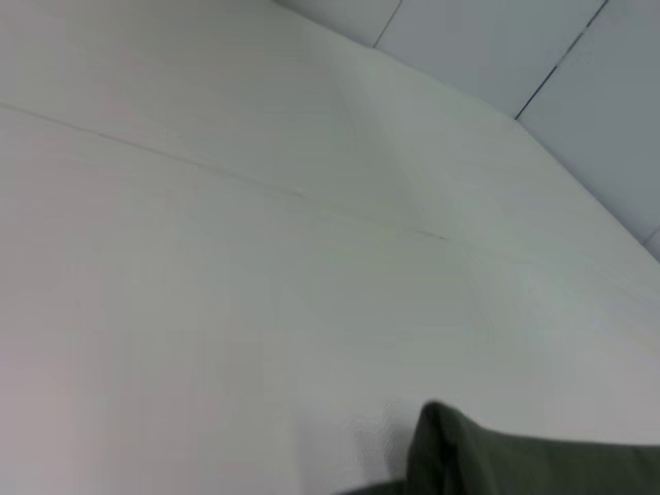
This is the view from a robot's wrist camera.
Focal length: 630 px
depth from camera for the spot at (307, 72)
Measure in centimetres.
Roughly 81.5 centimetres.
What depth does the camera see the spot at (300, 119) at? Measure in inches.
26.3 inches or so.
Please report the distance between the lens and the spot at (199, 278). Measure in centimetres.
Close to 36.8 centimetres.
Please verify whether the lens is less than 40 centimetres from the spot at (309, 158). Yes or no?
No
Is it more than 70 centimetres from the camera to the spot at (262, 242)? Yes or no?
No
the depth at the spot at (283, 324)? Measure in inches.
It's roughly 14.8 inches from the lens.
